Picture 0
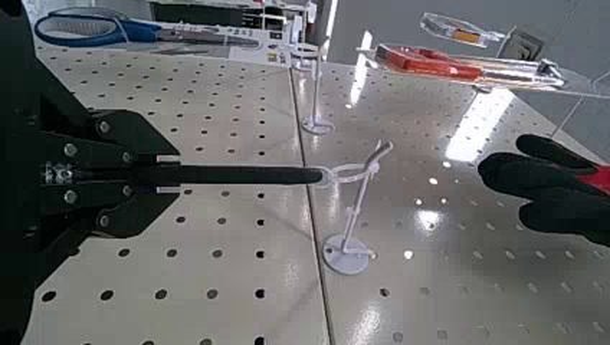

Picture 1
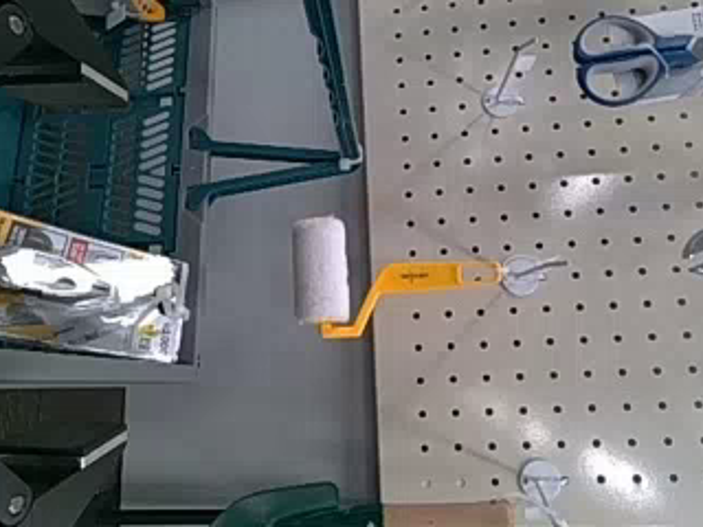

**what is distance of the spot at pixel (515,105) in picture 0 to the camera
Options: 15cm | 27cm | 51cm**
51cm

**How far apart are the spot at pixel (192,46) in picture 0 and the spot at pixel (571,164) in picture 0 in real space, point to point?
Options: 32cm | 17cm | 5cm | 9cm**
32cm

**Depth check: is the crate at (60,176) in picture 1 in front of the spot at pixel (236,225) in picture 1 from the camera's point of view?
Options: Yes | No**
Yes

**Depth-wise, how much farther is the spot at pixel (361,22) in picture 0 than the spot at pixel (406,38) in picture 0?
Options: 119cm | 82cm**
82cm

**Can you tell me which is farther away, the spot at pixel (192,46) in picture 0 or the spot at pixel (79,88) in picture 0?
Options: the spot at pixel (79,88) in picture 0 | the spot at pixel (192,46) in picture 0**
the spot at pixel (79,88) in picture 0

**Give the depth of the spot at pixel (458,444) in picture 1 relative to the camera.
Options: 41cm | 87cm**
41cm

